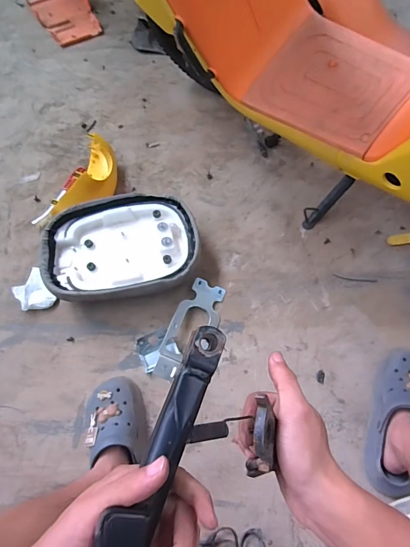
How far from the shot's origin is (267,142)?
1105 mm

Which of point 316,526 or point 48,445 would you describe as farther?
point 48,445

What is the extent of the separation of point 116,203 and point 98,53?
0.82m

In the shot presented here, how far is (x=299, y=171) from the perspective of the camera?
1.04 m

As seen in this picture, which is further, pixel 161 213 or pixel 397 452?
pixel 161 213

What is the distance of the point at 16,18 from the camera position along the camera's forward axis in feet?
5.07

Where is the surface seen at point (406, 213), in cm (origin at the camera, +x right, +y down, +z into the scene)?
(53.7, -15.9, 94.8)

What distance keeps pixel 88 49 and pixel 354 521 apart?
166.1 centimetres

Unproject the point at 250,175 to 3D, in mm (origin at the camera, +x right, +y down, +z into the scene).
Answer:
(133, -283, 1051)

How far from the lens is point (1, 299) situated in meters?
0.90

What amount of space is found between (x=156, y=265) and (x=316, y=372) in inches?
16.79

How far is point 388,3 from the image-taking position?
1.43 m

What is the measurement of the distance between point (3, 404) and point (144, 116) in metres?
0.94

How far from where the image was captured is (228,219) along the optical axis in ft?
3.21

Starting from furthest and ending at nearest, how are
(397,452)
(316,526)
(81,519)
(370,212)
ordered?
(370,212) → (397,452) → (316,526) → (81,519)

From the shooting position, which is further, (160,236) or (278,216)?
(278,216)

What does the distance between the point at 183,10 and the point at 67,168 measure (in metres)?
0.57

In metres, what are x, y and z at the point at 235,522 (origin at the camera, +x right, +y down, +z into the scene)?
(0.057, 0.457, 0.634)

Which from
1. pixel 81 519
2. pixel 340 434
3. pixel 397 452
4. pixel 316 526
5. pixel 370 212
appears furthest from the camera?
pixel 370 212

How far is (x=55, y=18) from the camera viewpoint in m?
1.52

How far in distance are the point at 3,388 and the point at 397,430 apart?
797 millimetres

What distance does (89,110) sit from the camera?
1241mm

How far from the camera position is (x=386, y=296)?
32.87 inches
